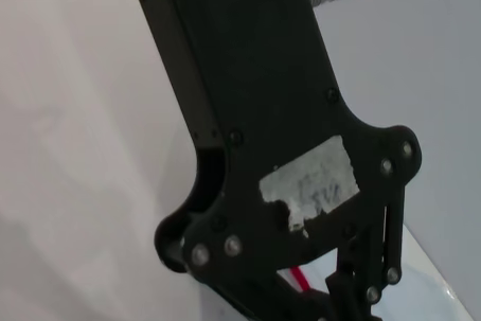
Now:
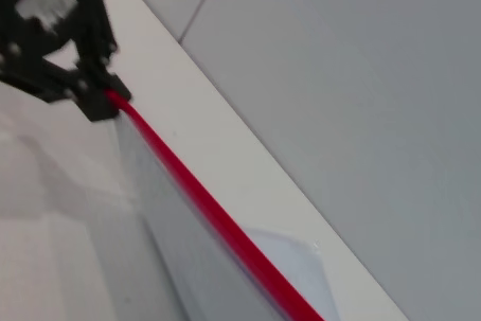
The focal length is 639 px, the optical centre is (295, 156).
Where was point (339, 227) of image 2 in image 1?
[435, 256]
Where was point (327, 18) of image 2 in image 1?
[443, 36]
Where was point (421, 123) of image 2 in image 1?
out of view
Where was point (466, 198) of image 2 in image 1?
out of view
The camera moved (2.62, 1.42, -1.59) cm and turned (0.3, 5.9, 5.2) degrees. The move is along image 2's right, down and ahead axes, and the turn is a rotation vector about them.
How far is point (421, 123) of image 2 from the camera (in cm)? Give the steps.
In image 1: out of view, so can't triangulate
Depth by eye ≈ 45.6 cm
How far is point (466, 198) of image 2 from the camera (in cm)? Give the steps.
In image 1: out of view, so can't triangulate
Depth by eye ≈ 43.9 cm
